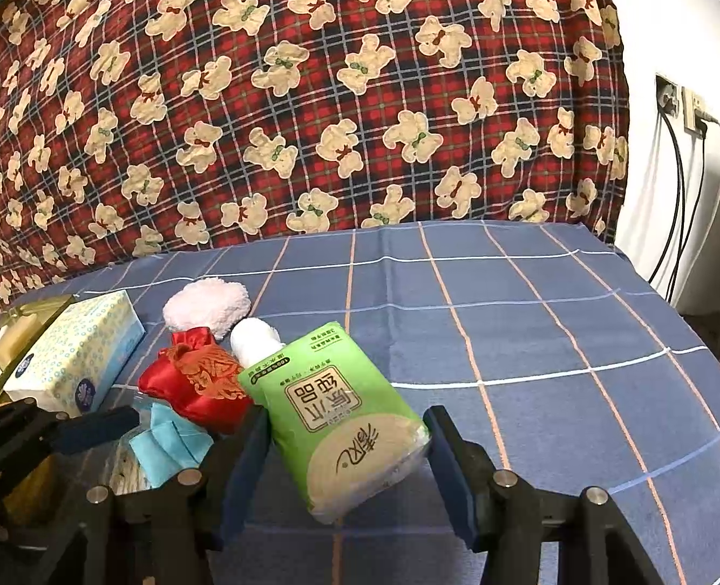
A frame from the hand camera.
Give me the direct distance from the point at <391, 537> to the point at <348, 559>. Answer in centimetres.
2.2
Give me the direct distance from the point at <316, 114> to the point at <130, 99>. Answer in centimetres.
26.5
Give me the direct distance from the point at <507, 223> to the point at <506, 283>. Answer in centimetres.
17.3
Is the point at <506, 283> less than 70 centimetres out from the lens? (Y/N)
Y
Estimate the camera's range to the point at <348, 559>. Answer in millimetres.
111
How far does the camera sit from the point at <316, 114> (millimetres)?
380
